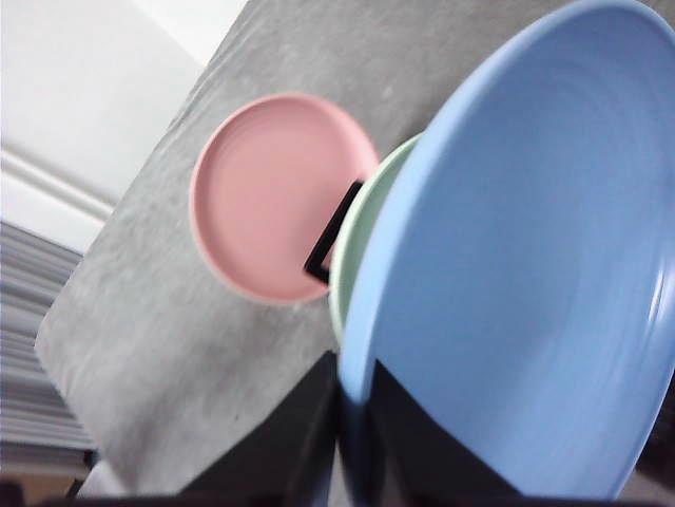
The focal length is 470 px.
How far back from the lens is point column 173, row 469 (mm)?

Close to 541 millimetres.

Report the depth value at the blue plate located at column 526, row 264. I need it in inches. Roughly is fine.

6 inches, roughly.

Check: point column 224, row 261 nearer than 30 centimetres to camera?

No

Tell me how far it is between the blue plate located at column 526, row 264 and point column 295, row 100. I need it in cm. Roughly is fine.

32 centimetres or so.

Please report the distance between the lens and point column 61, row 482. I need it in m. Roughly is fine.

The depth is 1.70 metres.

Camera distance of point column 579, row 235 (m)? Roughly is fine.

The camera is 0.18 metres from point column 579, row 235.

